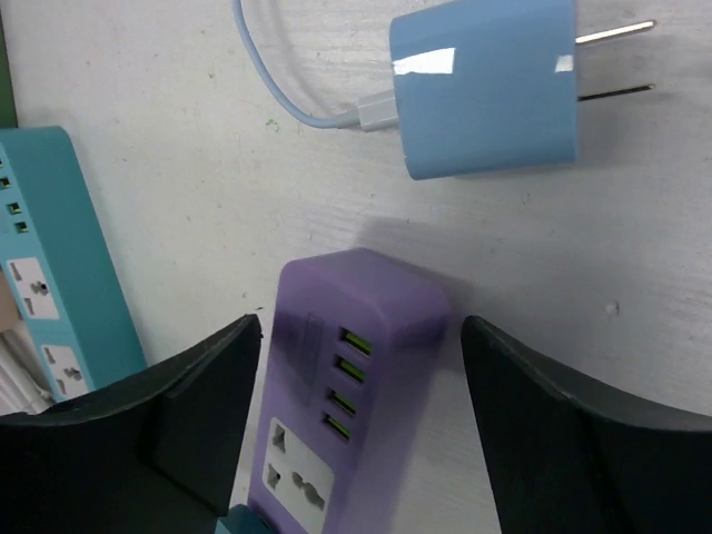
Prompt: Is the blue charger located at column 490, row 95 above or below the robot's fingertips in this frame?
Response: above

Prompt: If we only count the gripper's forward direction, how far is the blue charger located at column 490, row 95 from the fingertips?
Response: 1.4 cm

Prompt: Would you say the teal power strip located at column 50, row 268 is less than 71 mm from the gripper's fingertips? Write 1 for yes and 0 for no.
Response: 0

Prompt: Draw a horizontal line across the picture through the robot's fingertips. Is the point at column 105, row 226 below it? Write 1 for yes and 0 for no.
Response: 0

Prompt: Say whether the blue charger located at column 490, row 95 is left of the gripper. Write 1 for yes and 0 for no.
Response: 0

